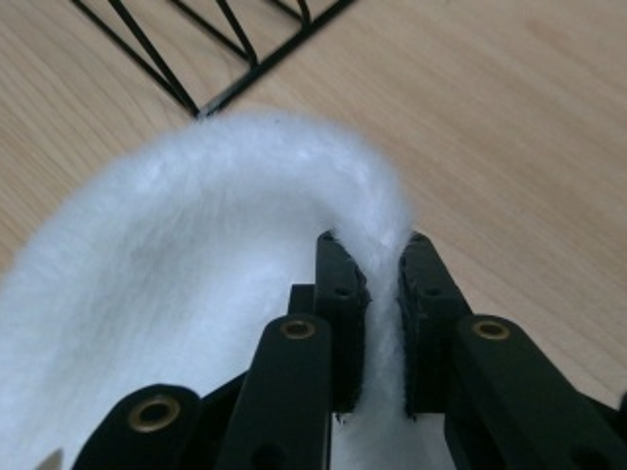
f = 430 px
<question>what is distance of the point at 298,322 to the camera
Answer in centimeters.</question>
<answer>7.3cm.</answer>
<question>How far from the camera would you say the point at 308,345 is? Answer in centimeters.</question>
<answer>6.6cm.</answer>
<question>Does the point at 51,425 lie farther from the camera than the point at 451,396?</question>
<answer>Yes.</answer>
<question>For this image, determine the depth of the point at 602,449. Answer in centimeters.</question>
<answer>4.5cm.</answer>
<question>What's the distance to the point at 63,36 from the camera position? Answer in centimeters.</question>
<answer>20.5cm.</answer>
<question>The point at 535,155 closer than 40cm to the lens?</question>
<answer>Yes.</answer>
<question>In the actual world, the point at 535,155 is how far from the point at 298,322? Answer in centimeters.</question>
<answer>12.6cm.</answer>
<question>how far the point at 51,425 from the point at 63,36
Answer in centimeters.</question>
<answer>17.3cm.</answer>
